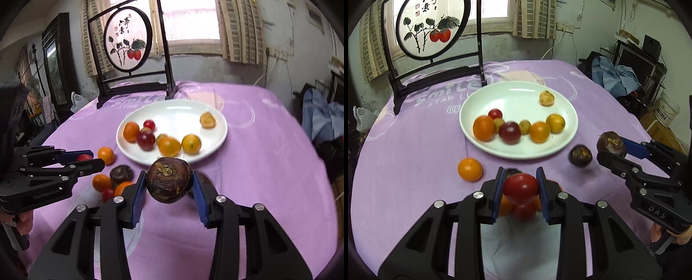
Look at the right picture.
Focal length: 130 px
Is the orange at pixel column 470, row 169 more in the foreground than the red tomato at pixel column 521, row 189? no
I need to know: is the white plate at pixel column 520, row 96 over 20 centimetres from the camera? yes
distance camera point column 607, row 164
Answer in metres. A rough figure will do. 0.12 metres or so.
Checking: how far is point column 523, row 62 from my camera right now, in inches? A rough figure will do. Depth: 20 inches.
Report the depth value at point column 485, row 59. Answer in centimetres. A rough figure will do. Roughly 90 centimetres from the viewpoint.
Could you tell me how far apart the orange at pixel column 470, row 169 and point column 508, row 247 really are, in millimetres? Close to 126 millimetres.
